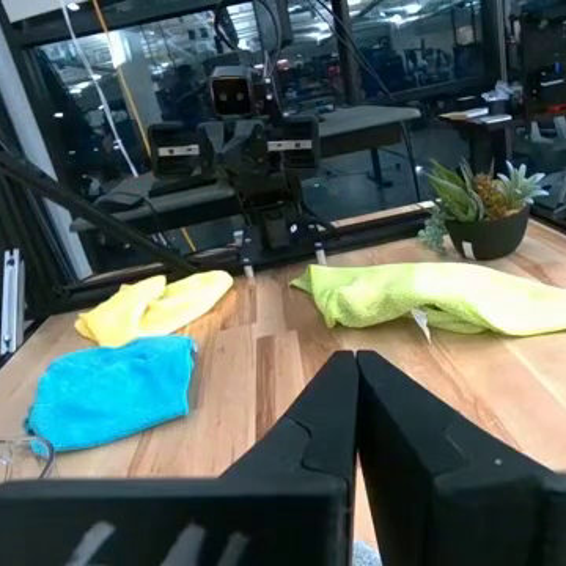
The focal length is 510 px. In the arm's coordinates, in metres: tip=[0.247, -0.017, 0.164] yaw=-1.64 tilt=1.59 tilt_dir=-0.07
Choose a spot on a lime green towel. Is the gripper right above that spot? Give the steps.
Lime green towel: at (475, 299)
Going straight down, the gripper lands: below the picture
Offset right in the picture ≈ 0.119 m
Offset up in the picture ≈ 0.352 m
Picture right, in the arm's axes = (cos(yaw), sin(yaw)) = (cos(-1.64), sin(-1.64)) = (-0.069, -0.998)
Picture up, in the arm's axes = (-sin(yaw), cos(yaw)) = (0.998, -0.069)
Move = offset right × picture right + offset up × picture up = 0.119 × (-0.069, -0.998) + 0.352 × (0.998, -0.069) = (0.343, -0.143) m
Target = tip + move = (0.247, -0.017) + (0.343, -0.143) = (0.590, -0.160) m
Distance to move = √(0.343² + (-0.143)²) = 0.372 m
Lined up (within 0.02 m)? 0.372 ≥ 0.02, so no
